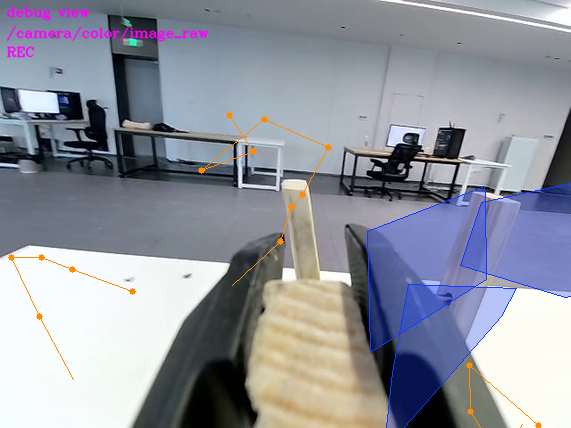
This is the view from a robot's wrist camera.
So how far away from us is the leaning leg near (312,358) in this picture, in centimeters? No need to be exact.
About 6 centimeters
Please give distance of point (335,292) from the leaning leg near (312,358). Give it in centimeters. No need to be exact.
About 2 centimeters
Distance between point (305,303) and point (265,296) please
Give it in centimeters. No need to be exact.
About 1 centimeter
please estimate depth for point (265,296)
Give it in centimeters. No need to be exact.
About 7 centimeters
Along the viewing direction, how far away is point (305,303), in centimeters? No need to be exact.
About 7 centimeters
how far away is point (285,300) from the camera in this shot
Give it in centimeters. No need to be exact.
About 7 centimeters
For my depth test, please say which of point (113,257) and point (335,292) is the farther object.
Point (113,257)
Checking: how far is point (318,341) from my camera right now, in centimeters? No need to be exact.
About 7 centimeters
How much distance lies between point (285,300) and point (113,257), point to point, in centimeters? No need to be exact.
About 48 centimeters
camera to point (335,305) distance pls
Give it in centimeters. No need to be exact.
About 7 centimeters
